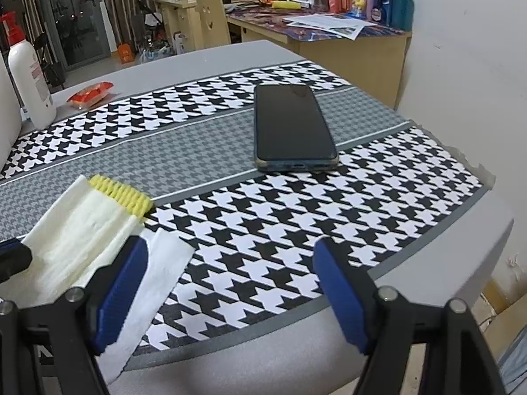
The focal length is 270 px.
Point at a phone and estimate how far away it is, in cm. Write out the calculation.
Pixel: (291, 132)
Edges: (254, 128), (328, 127)
Apparent span = sqrt((328 - 254)**2 + (128 - 127)**2) = 74 px
Actual span ~ 7.5 cm
Distance = focal length * actual span / apparent span = 270 * 7.5 / 74 = 27.4 cm
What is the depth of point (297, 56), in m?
0.469
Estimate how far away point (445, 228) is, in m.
0.167
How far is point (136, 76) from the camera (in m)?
0.461
